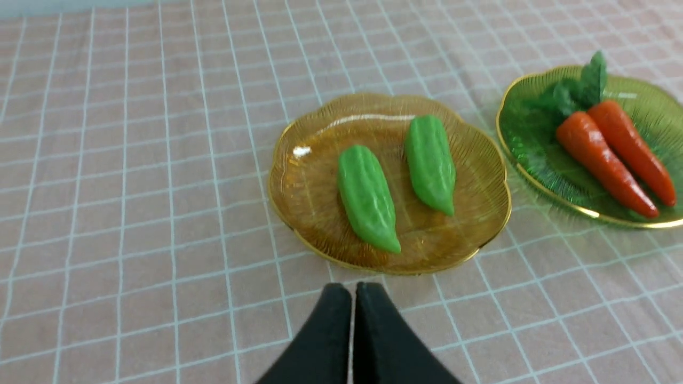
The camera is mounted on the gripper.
Operator: Roughly how far is the spot at (460, 342) from the spot at (492, 317) in the actual scene (cm)? Round it.
Robot: 4
Operator: Judging from the image, how far is the spot at (201, 257) from the spot at (129, 308) (cm)? Round it.
Robot: 8
Operator: Please estimate how far the spot at (209, 298) lies from the spot at (343, 183). I need it in cm. Round it.
Robot: 17
Operator: What's the camera's distance to the spot at (231, 36) (cm)? Round it.
Robot: 69
